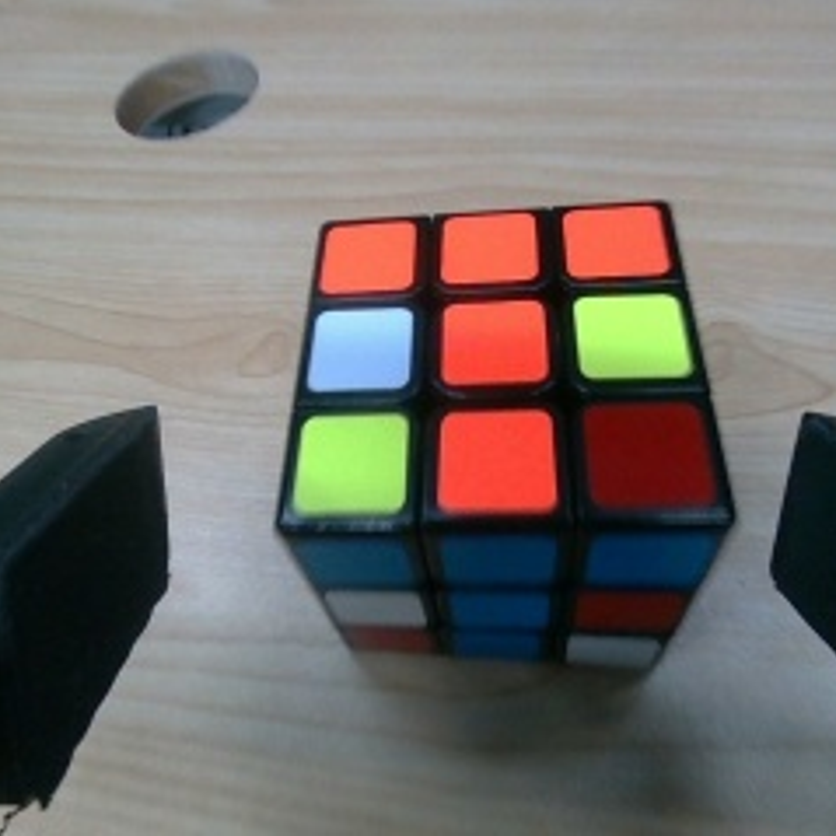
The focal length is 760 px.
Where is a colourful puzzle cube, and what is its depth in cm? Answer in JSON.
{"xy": [505, 515], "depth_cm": 9.3}
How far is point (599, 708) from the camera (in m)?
0.129
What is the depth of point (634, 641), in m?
0.122
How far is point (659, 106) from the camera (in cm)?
21.5
